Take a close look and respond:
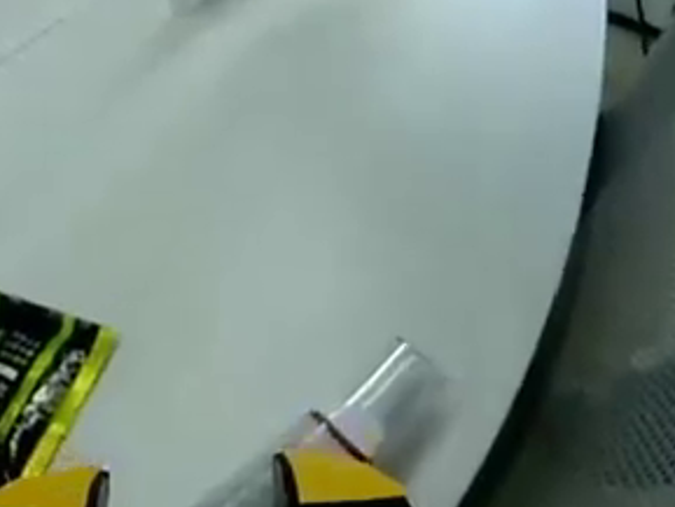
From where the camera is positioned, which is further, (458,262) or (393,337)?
(458,262)

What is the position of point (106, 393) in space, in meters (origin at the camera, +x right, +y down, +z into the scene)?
(-0.093, 0.060, 0.185)

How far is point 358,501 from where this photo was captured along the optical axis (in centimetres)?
8.9

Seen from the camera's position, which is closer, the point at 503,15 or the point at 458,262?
the point at 458,262

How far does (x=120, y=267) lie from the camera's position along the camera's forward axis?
0.747ft

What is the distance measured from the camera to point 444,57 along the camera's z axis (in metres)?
0.338

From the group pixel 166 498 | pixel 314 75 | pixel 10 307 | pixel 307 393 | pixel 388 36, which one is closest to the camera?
pixel 166 498

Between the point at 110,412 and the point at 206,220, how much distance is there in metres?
0.109

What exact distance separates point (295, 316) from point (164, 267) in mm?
70

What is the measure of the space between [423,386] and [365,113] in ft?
0.600

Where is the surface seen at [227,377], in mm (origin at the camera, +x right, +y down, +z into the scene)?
(-42, 50, 190)

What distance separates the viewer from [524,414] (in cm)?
17.6

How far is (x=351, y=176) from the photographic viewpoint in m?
0.261

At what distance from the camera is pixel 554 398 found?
18.0 cm

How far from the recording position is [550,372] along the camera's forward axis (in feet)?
0.612

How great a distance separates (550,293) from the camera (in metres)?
0.209

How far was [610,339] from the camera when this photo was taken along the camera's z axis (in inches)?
7.60

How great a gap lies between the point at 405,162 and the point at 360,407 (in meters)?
0.150

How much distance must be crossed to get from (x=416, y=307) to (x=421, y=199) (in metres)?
0.063

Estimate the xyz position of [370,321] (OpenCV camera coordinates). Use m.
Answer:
(0.014, 0.028, 0.205)

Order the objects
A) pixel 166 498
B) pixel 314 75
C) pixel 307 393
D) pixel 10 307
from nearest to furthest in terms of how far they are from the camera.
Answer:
pixel 166 498 < pixel 307 393 < pixel 10 307 < pixel 314 75

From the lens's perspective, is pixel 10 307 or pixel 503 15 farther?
pixel 503 15

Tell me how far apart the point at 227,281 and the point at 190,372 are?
0.047 meters
